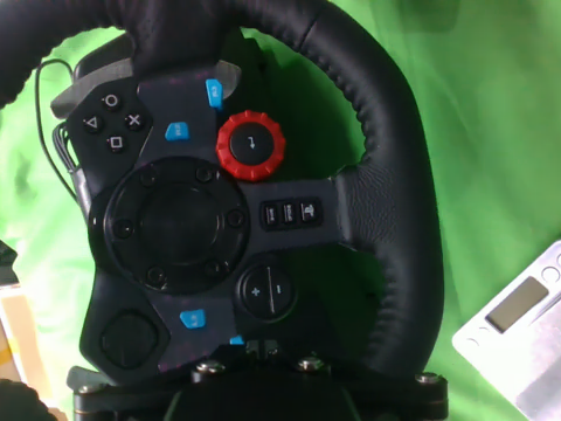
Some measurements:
the wheel located at 388,234 range from camera (mm)	261
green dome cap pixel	Not found.
the spot at pixel 157,193 camera depth (mm)	260
sensor-to-spot at pixel 423,78 distance (mm)	339
